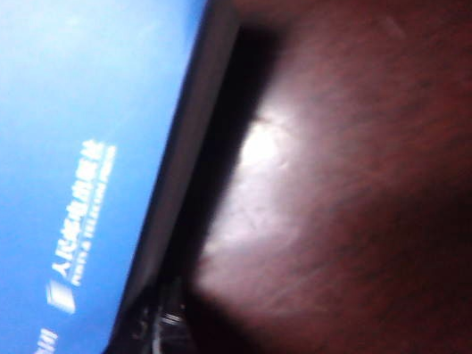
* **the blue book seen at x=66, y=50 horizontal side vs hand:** left
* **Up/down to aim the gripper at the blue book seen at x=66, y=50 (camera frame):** up
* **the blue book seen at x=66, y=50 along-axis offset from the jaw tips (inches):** 0.3
